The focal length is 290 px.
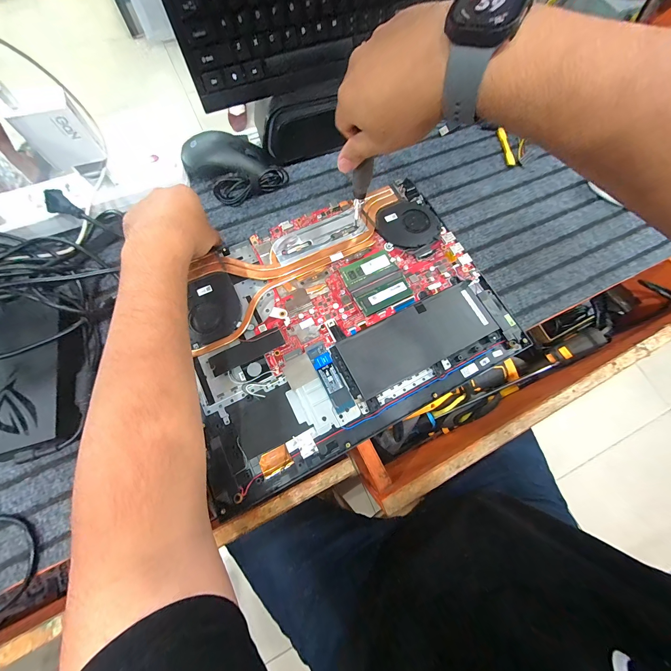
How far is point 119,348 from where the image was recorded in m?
0.21

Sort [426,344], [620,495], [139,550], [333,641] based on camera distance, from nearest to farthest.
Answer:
[139,550]
[426,344]
[333,641]
[620,495]

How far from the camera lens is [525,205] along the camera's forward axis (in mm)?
436

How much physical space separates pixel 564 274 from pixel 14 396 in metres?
0.67

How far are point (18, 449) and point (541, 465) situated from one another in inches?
28.97

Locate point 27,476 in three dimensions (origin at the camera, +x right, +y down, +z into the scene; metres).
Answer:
(-0.317, 0.145, 0.297)

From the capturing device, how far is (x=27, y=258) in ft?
1.17

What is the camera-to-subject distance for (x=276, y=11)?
0.30m

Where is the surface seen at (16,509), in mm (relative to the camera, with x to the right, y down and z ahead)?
(-315, 172, 286)

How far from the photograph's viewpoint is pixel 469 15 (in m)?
0.15

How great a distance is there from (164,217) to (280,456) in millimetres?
254

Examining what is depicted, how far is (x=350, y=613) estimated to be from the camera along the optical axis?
383 mm

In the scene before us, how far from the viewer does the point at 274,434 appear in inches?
12.13

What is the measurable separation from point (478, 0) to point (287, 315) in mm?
279

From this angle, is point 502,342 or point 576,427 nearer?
point 502,342

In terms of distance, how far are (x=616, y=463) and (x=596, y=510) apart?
20.7 cm

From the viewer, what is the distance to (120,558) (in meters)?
0.16

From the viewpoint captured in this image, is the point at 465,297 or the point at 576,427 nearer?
the point at 465,297

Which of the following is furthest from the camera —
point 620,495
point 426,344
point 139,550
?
point 620,495

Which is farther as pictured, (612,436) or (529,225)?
(612,436)

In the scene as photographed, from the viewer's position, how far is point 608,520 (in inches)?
43.81

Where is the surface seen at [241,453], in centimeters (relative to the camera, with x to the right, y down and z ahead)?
(-9.7, 12.2, 30.0)

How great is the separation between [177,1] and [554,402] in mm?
581
